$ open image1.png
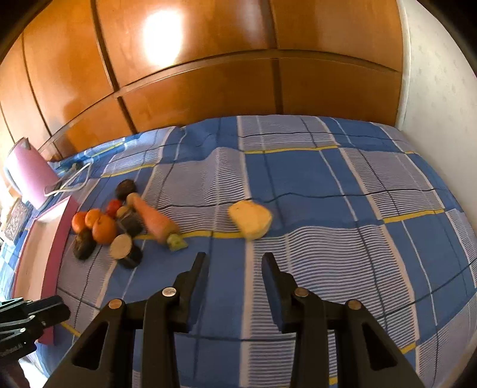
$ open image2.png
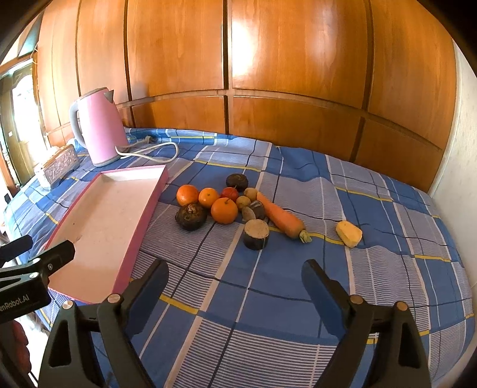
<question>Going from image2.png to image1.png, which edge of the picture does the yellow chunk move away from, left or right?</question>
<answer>right</answer>
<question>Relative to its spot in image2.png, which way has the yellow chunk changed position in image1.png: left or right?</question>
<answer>left</answer>
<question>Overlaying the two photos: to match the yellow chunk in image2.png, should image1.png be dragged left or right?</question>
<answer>right</answer>
